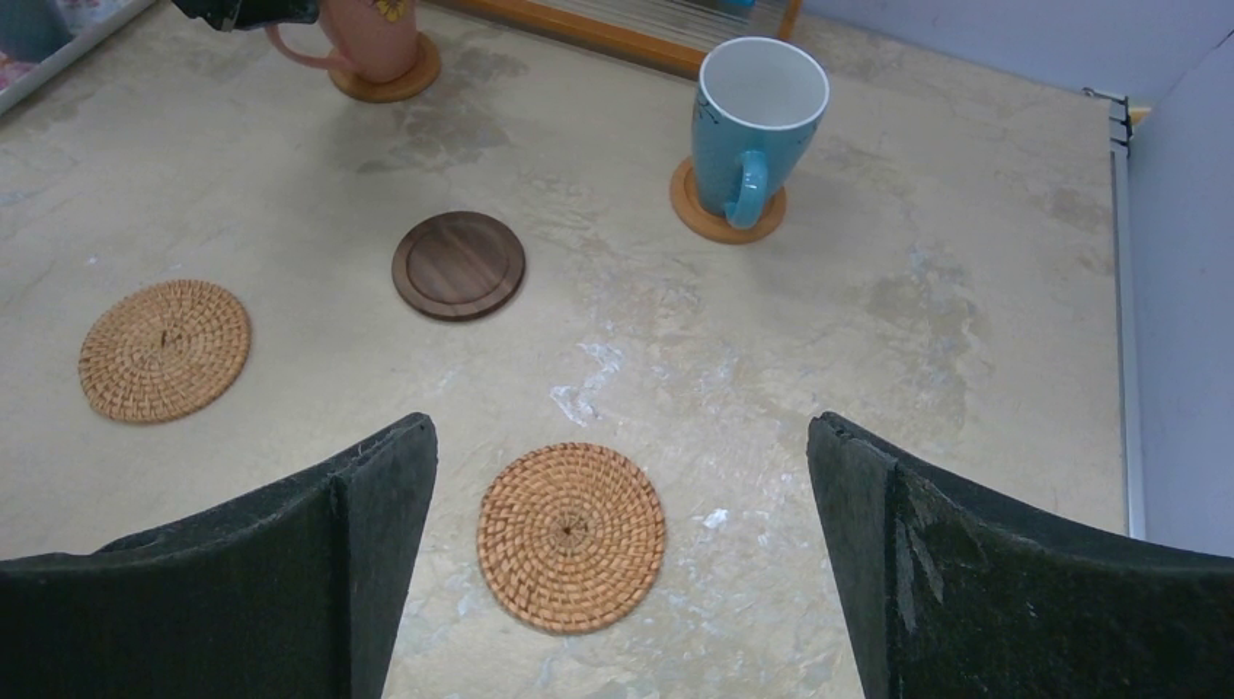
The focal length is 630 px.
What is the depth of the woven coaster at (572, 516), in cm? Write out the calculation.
True size: about 10.6 cm
Edges: (571, 443), (571, 632)
Size in the image = 632 - 443 = 189 px
Distance = focal length * true size / size in the image = 630 * 10.6 / 189 = 35.3 cm
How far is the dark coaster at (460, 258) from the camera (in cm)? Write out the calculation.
True size: about 8.9 cm
Edges: (393, 265), (524, 265)
Size in the image = 524 - 393 = 131 px
Distance = focal length * true size / size in the image = 630 * 8.9 / 131 = 42.8 cm
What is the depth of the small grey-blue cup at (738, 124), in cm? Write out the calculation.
True size: about 7.3 cm
Edges: (696, 103), (800, 155)
Size in the image = sqrt((800 - 696)^2 + (155 - 103)^2) = 116 px
Distance = focal length * true size / size in the image = 630 * 7.3 / 116 = 39.6 cm
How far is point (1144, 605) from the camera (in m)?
0.053
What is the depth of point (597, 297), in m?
0.437
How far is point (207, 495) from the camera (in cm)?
35.7
